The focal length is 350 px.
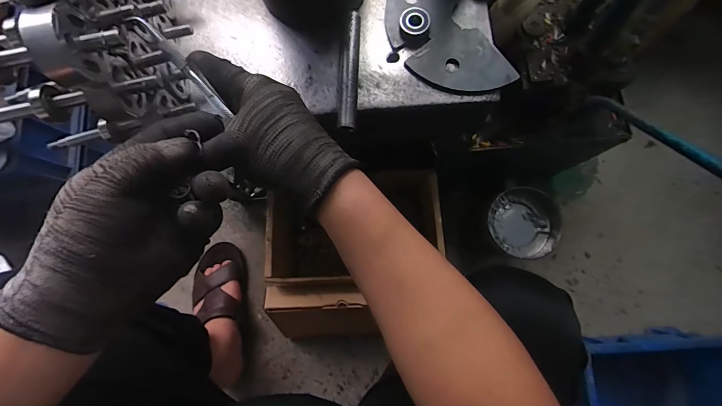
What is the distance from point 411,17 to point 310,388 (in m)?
0.748

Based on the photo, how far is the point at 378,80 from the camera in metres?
0.414

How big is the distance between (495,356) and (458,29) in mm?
355

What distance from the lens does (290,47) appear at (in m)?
0.422

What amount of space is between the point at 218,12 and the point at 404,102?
256 millimetres

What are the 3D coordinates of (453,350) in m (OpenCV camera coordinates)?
(0.067, 0.106, 0.254)

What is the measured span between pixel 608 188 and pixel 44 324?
0.982 meters

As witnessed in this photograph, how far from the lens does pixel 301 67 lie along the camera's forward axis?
0.417 m

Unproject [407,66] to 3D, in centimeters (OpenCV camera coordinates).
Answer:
(5.4, -16.1, 41.5)

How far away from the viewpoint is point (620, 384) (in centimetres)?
80.8

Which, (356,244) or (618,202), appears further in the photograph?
(618,202)

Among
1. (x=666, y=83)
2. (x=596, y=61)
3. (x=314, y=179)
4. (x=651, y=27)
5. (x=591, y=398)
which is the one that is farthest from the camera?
(x=666, y=83)

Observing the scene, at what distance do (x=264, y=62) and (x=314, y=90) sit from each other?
0.233 ft

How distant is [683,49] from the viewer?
100.4 centimetres

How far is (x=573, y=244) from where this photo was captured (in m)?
0.826

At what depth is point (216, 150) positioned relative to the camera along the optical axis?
9.31 inches

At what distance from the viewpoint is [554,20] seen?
1.703 feet

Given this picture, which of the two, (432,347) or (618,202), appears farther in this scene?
(618,202)

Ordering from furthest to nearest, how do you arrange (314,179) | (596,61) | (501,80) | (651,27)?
(651,27) > (596,61) > (501,80) > (314,179)

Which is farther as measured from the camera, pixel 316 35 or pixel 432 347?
pixel 316 35

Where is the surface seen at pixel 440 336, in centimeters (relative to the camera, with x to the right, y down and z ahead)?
(5.8, 9.8, 25.7)

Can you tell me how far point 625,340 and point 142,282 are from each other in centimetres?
82.8

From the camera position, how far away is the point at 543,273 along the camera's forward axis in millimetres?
847
